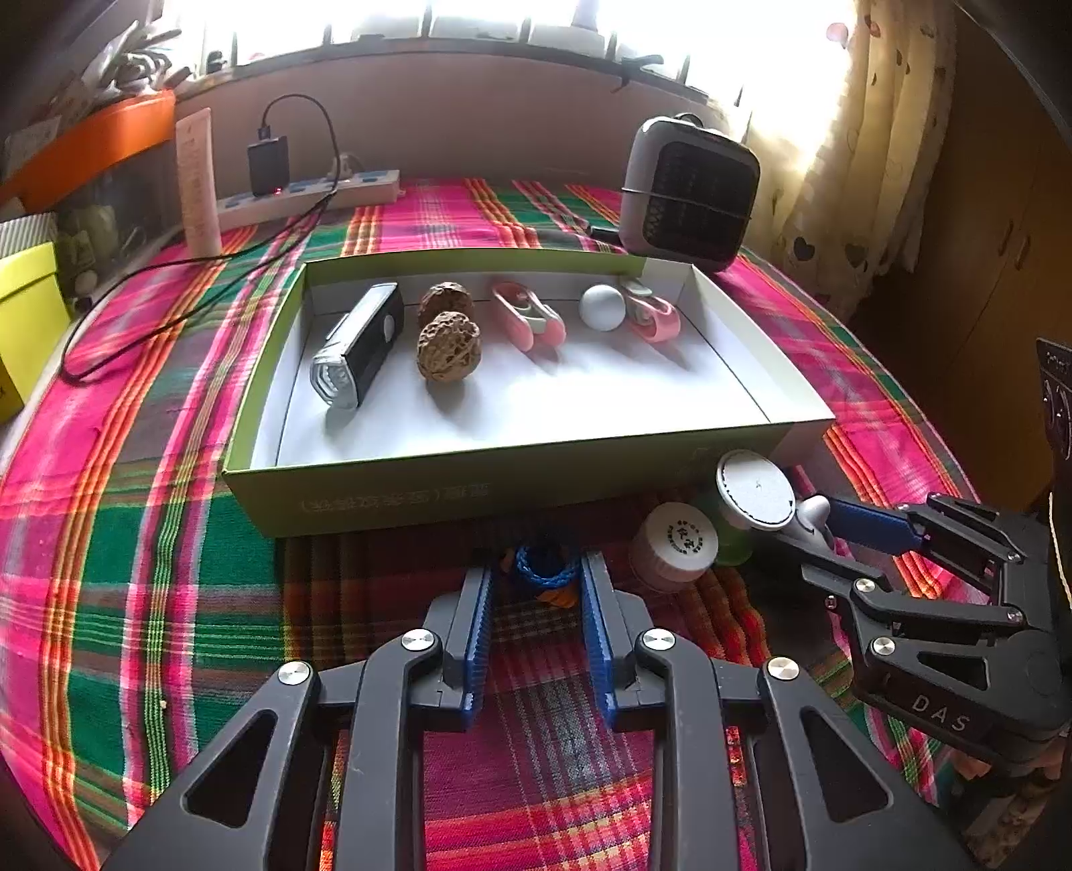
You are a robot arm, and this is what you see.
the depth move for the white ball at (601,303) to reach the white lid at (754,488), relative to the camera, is closer
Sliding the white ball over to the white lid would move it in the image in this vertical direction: down.
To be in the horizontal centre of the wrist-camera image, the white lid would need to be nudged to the left.
